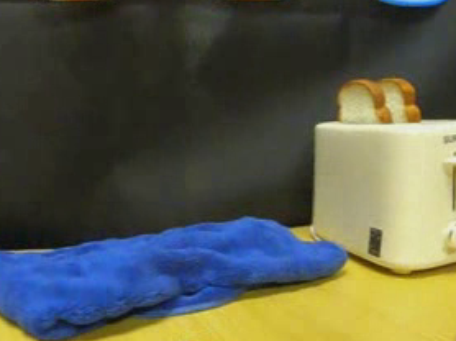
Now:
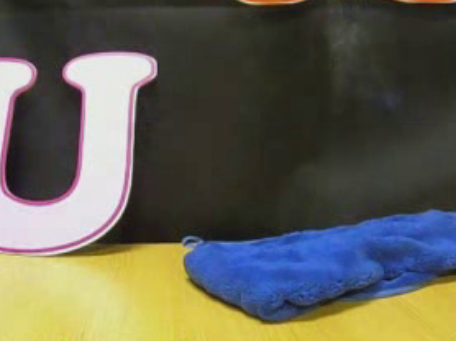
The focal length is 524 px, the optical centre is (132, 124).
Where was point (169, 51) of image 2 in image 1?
out of view
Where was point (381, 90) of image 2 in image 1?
[195, 89]
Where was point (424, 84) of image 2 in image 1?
[243, 82]
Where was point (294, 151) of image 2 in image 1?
[100, 153]
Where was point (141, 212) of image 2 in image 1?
out of view
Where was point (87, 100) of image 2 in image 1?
out of view
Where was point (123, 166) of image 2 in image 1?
out of view
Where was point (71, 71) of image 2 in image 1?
out of view
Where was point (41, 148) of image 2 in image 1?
out of view
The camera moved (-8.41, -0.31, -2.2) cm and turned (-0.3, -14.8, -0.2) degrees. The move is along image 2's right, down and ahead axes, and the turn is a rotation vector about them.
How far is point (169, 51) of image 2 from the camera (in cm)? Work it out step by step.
Match in image 1: out of view, so can't triangulate
Depth ≈ 66.9 cm
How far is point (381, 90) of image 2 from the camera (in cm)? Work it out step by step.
Match in image 1: (195, 89)
Lens distortion: too large to triangulate
Depth ≈ 64.9 cm
